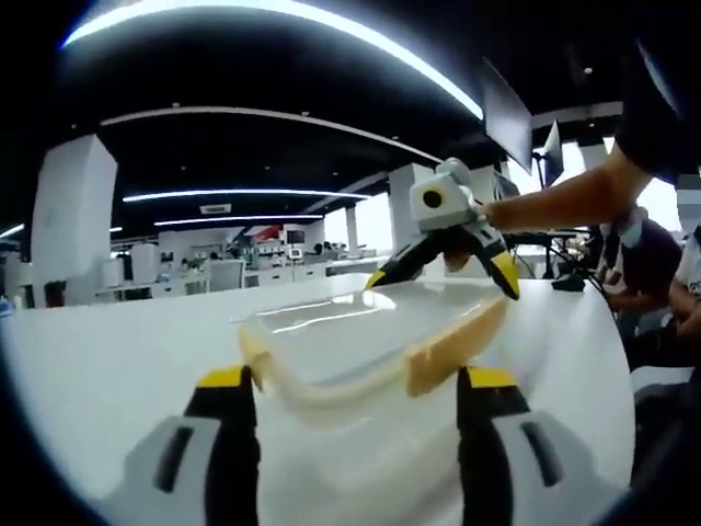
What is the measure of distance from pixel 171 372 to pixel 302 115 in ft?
9.894

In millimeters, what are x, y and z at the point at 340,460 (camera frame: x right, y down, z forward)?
(-9, 116, 98)

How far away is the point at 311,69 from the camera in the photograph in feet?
5.766

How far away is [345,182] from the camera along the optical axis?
5.295 metres

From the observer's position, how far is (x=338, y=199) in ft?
18.197

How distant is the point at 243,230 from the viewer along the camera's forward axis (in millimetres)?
5544

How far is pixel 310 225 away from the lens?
574.0 centimetres

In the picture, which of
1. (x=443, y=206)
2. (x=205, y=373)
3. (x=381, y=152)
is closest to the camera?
(x=205, y=373)

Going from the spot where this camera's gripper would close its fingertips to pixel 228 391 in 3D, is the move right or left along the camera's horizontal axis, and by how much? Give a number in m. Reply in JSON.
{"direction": "left", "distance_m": 0.050}

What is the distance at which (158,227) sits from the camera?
4410 mm

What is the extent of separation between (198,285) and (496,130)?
2.513 m

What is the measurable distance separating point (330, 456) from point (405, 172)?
16.336ft

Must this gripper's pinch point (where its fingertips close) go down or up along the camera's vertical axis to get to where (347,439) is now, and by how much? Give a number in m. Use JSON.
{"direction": "down", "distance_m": 0.065}

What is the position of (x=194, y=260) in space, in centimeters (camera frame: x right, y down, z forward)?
(-417.2, -5.1, 494.2)

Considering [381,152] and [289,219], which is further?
[289,219]

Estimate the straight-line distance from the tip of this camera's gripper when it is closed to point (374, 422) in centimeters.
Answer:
6.5

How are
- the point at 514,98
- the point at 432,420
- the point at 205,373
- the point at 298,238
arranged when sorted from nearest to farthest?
1. the point at 432,420
2. the point at 205,373
3. the point at 514,98
4. the point at 298,238

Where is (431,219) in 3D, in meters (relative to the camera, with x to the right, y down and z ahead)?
(0.098, -0.055, 0.283)

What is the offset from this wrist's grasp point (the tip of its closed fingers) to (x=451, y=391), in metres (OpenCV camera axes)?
(0.082, 0.056, 0.032)

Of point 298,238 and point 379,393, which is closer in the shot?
point 379,393

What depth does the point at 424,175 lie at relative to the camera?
4.571 meters

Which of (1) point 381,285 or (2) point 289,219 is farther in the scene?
(2) point 289,219

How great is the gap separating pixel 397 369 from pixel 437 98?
3.406 meters

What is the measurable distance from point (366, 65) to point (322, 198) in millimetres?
3968

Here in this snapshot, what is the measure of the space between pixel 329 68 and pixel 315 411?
107.10 inches

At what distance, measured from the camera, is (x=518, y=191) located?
87.2 centimetres

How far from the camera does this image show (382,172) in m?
4.959
